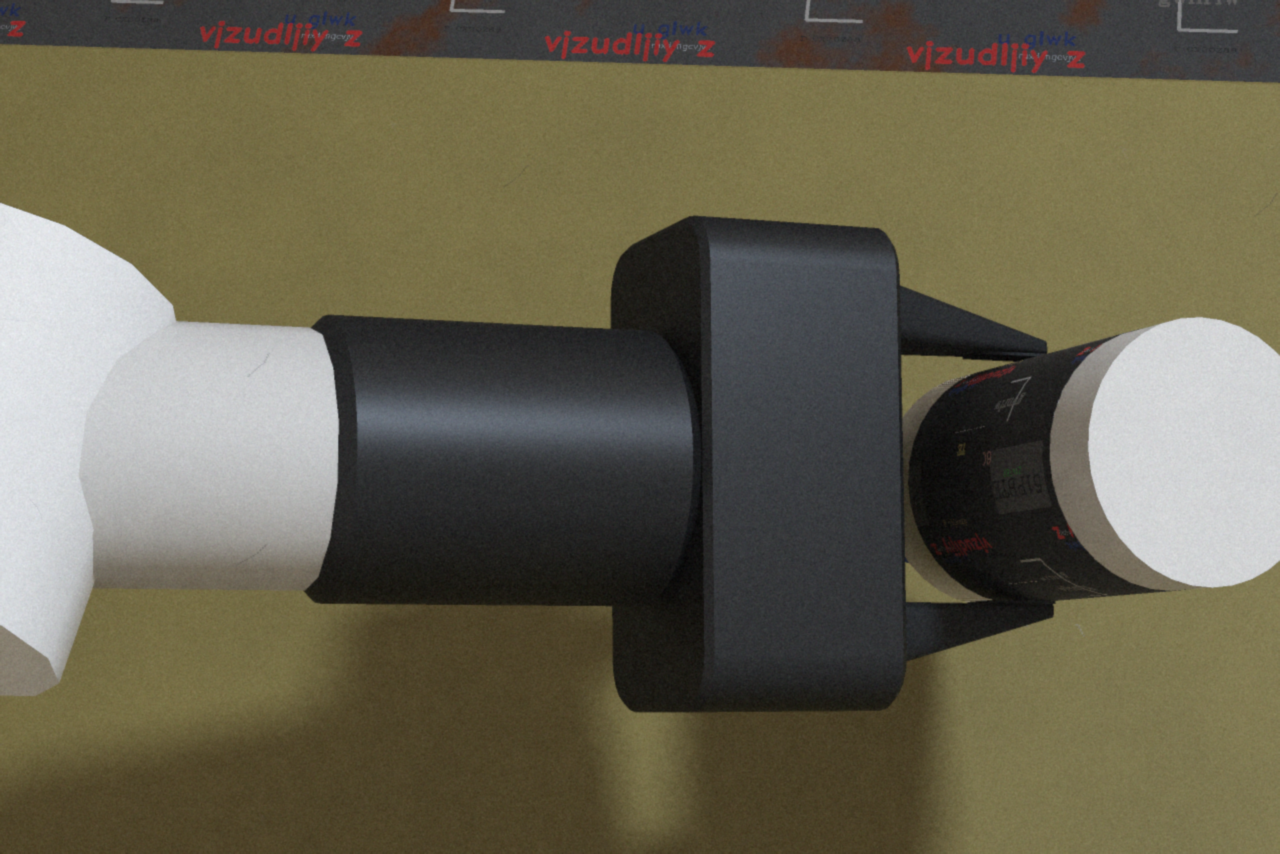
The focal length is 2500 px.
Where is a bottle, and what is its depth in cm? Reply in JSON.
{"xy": [1099, 469], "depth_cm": 49.1}
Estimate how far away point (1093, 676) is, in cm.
64.4
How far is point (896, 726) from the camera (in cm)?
64.5
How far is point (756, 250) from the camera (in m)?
0.51
